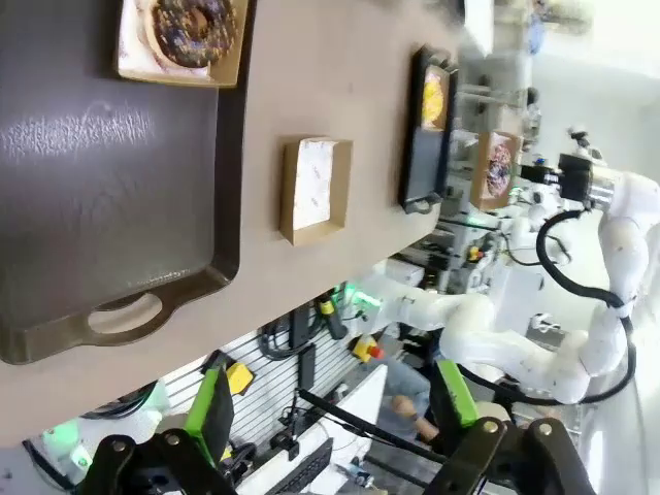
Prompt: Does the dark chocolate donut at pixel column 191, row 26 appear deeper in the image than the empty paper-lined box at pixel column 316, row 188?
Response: nope

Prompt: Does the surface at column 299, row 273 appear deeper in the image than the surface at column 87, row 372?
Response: yep

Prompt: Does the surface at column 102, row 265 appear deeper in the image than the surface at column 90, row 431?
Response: nope

